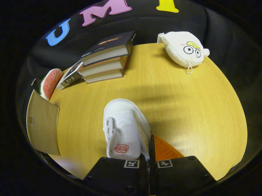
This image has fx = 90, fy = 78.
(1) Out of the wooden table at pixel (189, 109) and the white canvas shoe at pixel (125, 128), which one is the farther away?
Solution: The wooden table.
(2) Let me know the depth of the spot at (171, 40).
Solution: ~202 mm.
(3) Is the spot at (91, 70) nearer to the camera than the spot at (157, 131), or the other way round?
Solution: The spot at (157, 131).
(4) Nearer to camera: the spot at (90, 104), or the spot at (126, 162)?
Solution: The spot at (126, 162).
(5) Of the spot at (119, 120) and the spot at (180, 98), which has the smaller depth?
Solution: The spot at (119, 120).
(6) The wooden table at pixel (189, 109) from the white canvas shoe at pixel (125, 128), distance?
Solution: ~153 mm.
